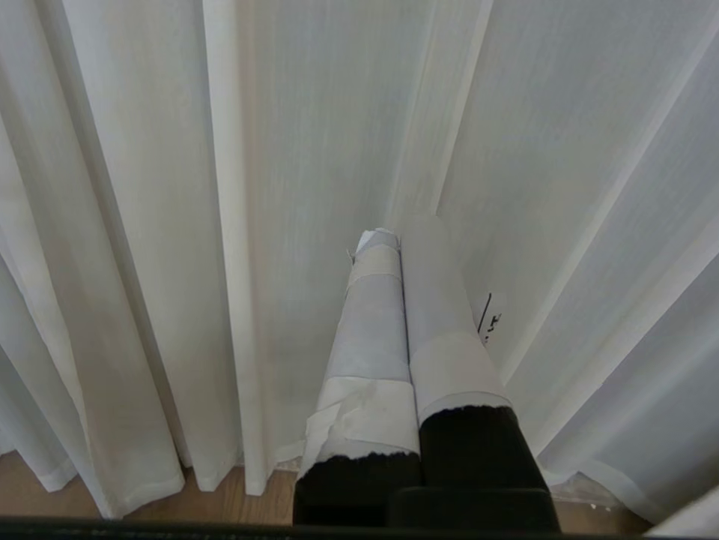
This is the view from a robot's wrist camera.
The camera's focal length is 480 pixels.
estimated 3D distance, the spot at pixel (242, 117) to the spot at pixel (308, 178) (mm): 115
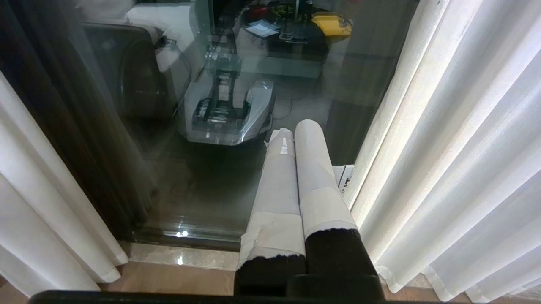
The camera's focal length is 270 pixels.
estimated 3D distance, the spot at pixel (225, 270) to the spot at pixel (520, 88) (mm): 1054
